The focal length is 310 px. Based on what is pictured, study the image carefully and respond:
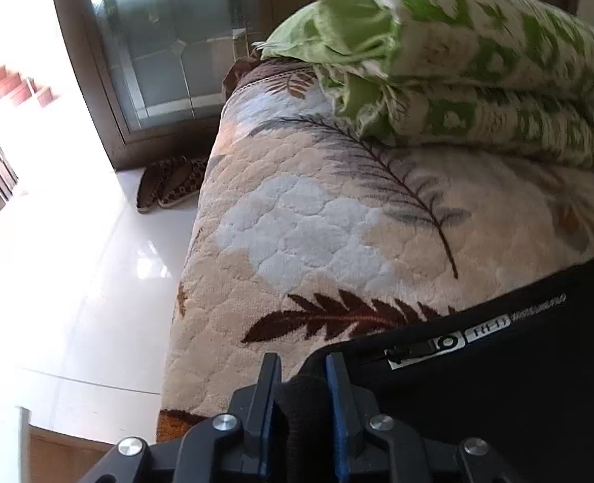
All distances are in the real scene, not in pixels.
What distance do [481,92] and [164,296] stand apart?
69.7 cm

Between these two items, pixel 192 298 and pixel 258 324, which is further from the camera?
pixel 192 298

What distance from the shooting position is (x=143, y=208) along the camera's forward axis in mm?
865

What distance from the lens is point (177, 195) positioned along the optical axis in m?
0.875

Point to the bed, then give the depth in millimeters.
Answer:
(306, 217), 200 millimeters

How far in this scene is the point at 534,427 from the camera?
101 millimetres

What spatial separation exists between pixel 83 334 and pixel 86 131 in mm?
1223

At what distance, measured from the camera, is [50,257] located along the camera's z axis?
779mm

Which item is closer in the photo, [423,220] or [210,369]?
[210,369]

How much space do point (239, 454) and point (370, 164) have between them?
8.38 inches

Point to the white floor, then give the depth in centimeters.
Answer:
[67,288], 69.2 centimeters

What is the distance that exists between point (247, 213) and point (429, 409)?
6.49 inches

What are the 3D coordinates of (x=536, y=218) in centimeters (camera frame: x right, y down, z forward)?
(18.2, -2.4, 18.7)

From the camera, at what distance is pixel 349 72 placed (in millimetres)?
222

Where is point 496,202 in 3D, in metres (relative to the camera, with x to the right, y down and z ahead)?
(0.149, -0.033, 0.198)

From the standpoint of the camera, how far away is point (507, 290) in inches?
6.06

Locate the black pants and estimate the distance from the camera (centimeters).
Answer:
[534,389], 11.3 centimeters

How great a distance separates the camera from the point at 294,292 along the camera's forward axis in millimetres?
165

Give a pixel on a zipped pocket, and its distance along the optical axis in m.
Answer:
(427, 346), 0.136 m

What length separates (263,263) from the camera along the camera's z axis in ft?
0.596

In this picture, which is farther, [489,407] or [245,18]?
[245,18]
